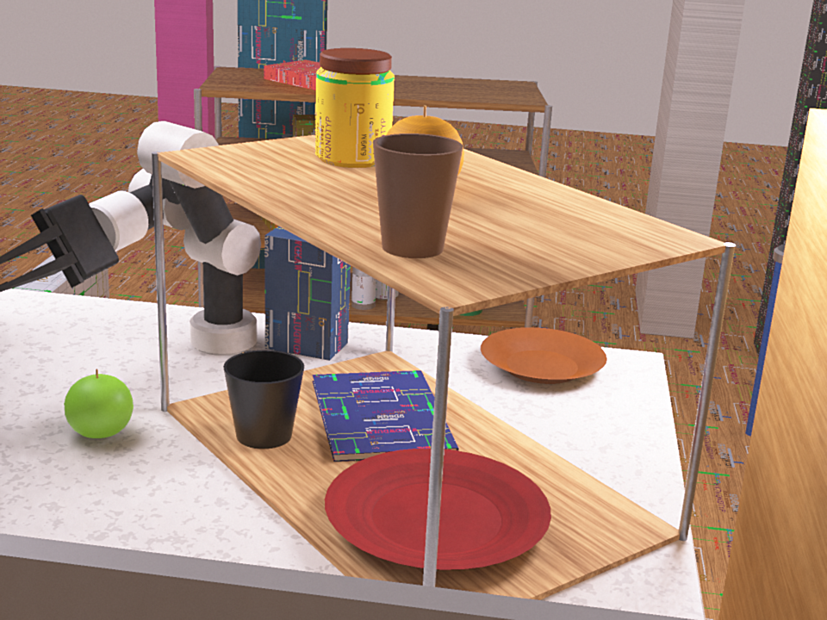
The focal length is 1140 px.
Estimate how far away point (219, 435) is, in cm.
120.7
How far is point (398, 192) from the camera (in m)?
0.872
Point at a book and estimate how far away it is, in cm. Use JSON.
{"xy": [376, 412], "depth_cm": 125.4}
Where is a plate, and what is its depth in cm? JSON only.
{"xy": [471, 509], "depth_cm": 108.7}
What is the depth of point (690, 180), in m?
3.065
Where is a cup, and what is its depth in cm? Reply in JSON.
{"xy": [415, 191], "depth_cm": 86.8}
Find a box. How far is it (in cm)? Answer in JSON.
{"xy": [304, 297], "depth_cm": 139.3}
